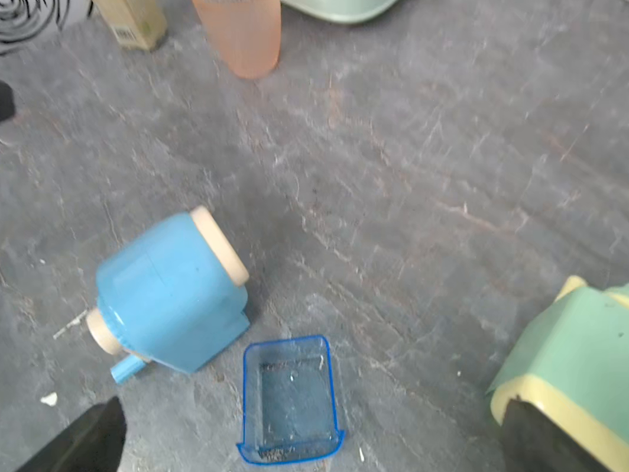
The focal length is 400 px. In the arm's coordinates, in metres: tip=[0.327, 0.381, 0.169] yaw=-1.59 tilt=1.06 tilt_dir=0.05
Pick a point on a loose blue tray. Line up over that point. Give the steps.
Loose blue tray: at (289, 398)
Going straight down, the gripper lands at: (347, 455)
Offset right in the image ≈ -0.034 m
Offset up in the image ≈ 0.027 m
Image right, in the arm's axes = (cos(yaw), sin(yaw)) = (cos(-1.59), sin(-1.59)) = (-0.019, -1.000)
Image up, in the arm's axes = (-sin(yaw), cos(yaw)) = (1.000, -0.019)
Move = offset right × image right + offset up × image up = -0.034 × (-0.019, -1.000) + 0.027 × (1.000, -0.019) = (0.028, 0.033) m
Target = tip + move = (0.327, 0.381) + (0.028, 0.033) = (0.355, 0.414) m
Length of the move = √(0.028² + 0.033²) = 0.043 m
Already lined up (within 0.02 m)? 0.043 ≥ 0.02, so no
